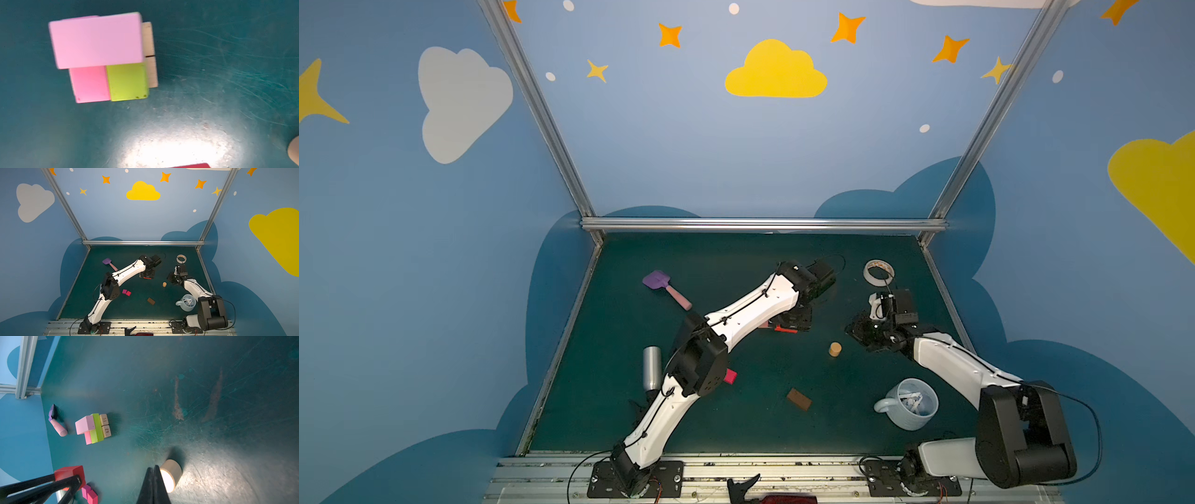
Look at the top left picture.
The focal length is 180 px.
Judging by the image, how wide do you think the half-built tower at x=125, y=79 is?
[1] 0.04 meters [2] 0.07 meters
[2]

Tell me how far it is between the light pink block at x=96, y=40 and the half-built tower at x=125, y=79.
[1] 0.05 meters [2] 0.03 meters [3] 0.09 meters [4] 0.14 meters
[2]

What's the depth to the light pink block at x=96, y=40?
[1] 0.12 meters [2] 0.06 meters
[1]

